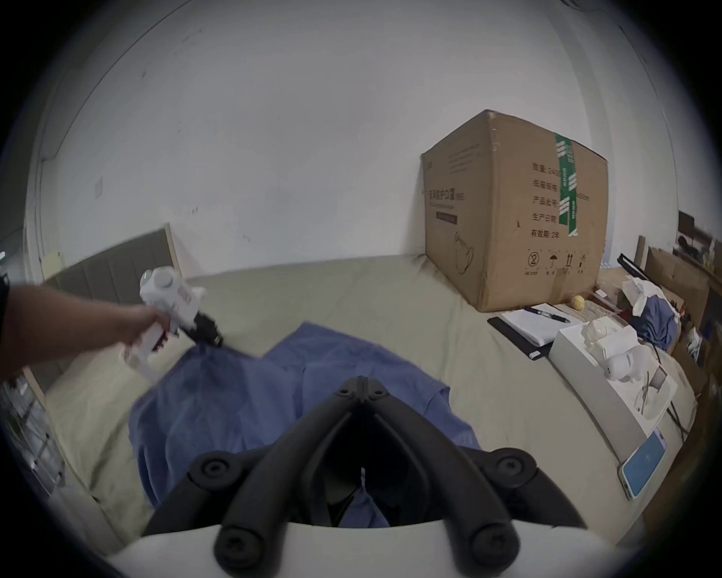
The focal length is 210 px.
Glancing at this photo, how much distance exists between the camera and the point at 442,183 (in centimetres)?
67.8

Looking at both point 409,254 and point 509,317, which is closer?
point 509,317

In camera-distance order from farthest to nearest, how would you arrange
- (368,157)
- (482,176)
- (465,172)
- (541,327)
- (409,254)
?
(409,254)
(368,157)
(465,172)
(482,176)
(541,327)

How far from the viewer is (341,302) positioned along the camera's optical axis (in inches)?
23.53

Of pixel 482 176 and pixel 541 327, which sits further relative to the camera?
pixel 482 176

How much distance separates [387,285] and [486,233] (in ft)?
1.144

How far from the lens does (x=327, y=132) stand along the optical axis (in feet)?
2.693

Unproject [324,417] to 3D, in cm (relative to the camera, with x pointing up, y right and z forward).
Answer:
(-4.9, -1.4, 7.2)

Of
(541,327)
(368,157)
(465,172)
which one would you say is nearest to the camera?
(541,327)

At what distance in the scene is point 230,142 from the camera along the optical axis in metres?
0.809

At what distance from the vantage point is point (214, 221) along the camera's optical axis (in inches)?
38.43

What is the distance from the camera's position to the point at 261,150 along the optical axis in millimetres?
843

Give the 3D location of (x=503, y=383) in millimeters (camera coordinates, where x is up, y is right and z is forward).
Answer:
(-155, 235, 279)

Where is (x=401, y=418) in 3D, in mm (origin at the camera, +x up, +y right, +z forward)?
(-48, 15, 70)

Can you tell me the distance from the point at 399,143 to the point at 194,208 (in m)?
1.169

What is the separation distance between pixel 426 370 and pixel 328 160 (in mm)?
954

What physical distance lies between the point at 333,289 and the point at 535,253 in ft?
1.987

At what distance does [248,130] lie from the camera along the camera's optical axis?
791 millimetres

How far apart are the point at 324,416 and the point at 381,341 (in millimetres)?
360

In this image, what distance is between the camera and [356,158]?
0.875m

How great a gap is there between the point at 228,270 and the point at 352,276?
0.796m

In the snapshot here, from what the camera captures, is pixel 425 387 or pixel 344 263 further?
pixel 344 263

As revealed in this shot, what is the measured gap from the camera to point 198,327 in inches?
13.37
